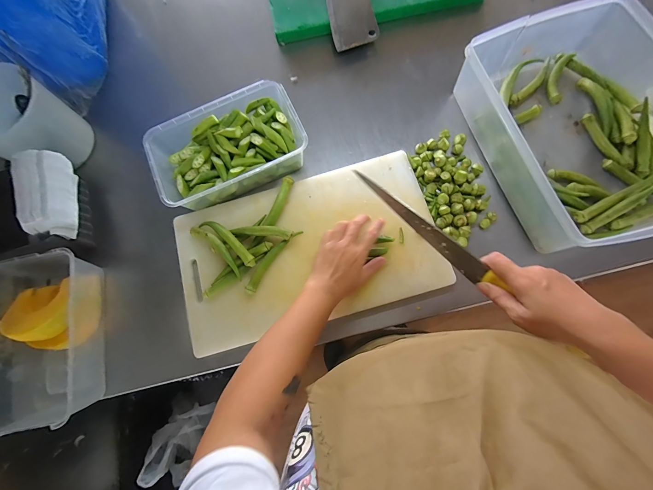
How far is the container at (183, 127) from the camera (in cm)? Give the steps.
Edge pixels: (153, 181), (299, 118)
Real size ≈ 27.8 cm
Size in the image = √((299 - 153)² + (181 - 118)²) = 159 px
Focal length ≈ 290 px
Distance from the camera = focal length · real size / size in the image = 290 · 27.8 / 159 = 50.7 cm
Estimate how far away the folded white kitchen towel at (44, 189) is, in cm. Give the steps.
Edge pixels: (44, 150), (44, 233)
Real size ≈ 13.4 cm
Size in the image = 233 - 150 = 83 px
Distance from the camera = focal length · real size / size in the image = 290 · 13.4 / 83 = 46.8 cm
